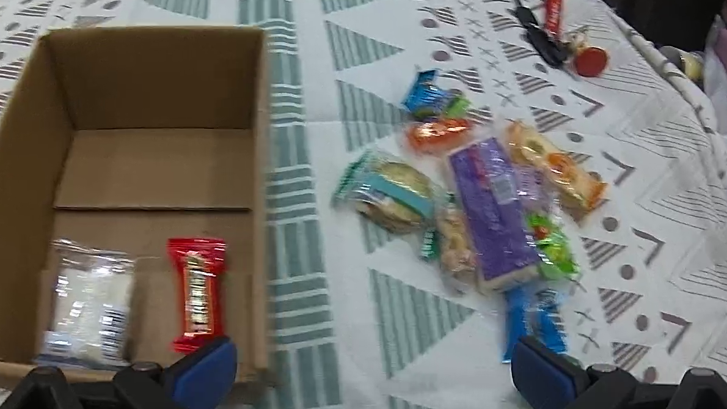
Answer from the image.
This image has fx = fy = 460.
I want a half-size crop that includes the purple pack. Which half do I discard, left or right?
left
Which way should the camera turn, left or right, for the purple pack to leave the frame before whatever is at the centre of the current view does?
left
To keep a napkin apart from the cardboard box at (130, 140), which side of the photo, right or left, should it be placed on?
right
